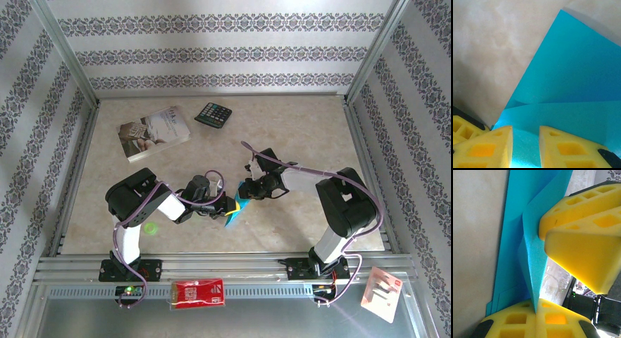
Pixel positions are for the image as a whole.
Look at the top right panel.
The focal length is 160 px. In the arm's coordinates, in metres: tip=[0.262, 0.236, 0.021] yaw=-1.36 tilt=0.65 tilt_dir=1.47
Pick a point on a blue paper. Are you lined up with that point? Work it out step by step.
Blue paper: at (585, 88)
Going straight down, the gripper lands at: (527, 133)
Offset right in the image: about 0.029 m
Offset up in the image: about 0.033 m
Image right, in the arm's axes = (cos(yaw), sin(yaw)) = (cos(-1.36), sin(-1.36)) = (0.209, -0.978)
Image up, in the arm's axes = (-sin(yaw), cos(yaw)) = (0.978, 0.209)
Move = offset right * image right + offset up * image up = 0.029 * (0.209, -0.978) + 0.033 * (0.978, 0.209) = (0.038, -0.021) m
New position = tip + move = (0.262, 0.236) + (0.038, -0.021) = (0.300, 0.215) m
Length of the move = sqrt(0.038^2 + (-0.021)^2) = 0.043 m
Lined up (within 0.02 m)? 0.043 >= 0.02, so no
